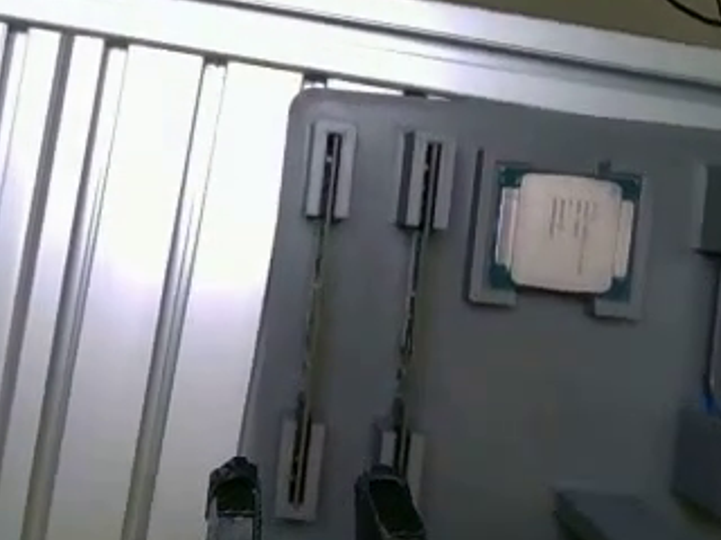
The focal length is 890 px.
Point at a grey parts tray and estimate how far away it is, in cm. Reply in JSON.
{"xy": [541, 392], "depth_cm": 33.6}
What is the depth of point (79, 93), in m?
0.347
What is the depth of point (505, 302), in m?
0.326
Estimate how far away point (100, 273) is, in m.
0.347
